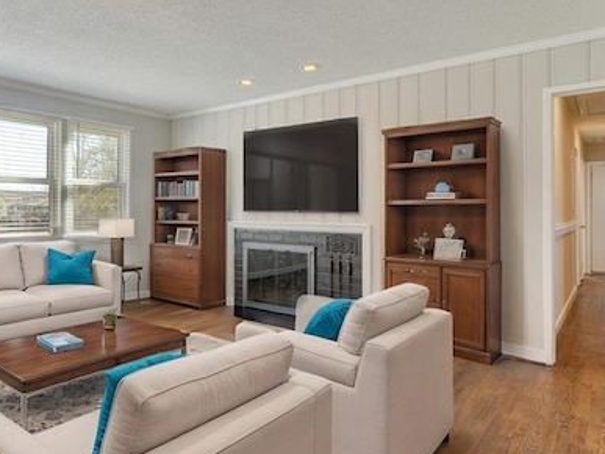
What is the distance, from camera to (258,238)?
216 inches

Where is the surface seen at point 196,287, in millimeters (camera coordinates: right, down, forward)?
(-1326, 737, 5497)

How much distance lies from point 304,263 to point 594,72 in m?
3.01

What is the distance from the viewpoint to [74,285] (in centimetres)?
424

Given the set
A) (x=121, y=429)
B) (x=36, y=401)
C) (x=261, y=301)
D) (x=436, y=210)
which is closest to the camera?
(x=121, y=429)

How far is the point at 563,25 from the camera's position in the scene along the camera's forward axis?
3618 millimetres

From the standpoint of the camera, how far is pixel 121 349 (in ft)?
9.04

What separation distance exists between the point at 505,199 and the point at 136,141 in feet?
14.4

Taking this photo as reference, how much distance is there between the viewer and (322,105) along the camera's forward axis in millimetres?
5100

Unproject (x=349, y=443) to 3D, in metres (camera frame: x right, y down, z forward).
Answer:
(0.18, 0.90, 2.00)

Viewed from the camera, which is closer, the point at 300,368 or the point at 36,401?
the point at 300,368

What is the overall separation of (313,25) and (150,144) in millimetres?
3549

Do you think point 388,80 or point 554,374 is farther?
point 388,80

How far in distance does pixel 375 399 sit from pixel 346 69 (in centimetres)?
340

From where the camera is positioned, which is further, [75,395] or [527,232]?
[527,232]

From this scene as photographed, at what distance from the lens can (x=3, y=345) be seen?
272 cm

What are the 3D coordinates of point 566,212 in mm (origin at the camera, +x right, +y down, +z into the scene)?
(3072, -196, 6002)

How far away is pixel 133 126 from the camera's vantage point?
19.1 ft

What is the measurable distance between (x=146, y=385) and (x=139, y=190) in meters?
5.28

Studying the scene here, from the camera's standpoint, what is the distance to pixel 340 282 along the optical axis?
4932 millimetres

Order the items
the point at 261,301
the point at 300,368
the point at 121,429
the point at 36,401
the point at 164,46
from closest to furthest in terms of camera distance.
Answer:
1. the point at 121,429
2. the point at 300,368
3. the point at 36,401
4. the point at 164,46
5. the point at 261,301

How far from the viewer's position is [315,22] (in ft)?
10.8

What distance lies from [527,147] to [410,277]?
1428 millimetres
